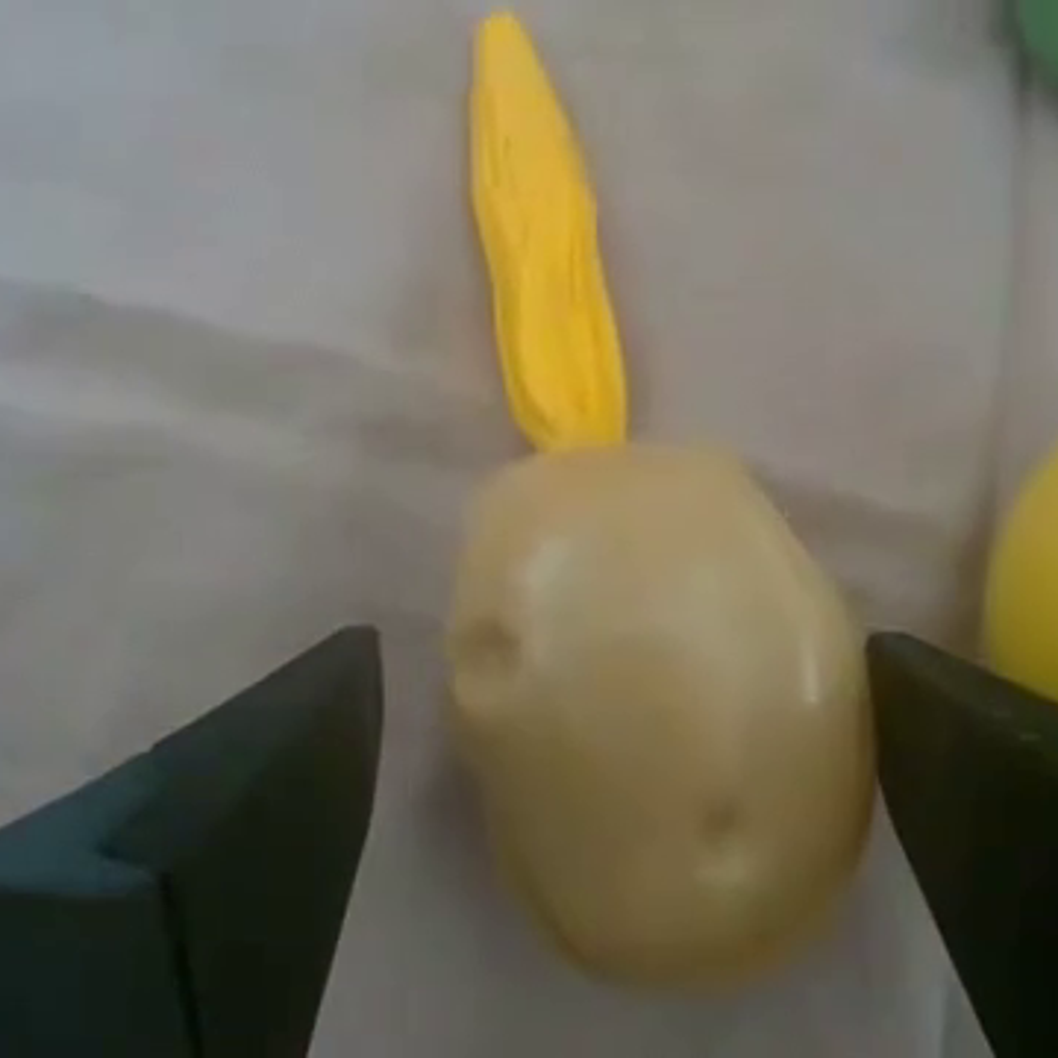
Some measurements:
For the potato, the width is 41 mm.
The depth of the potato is 88 mm.
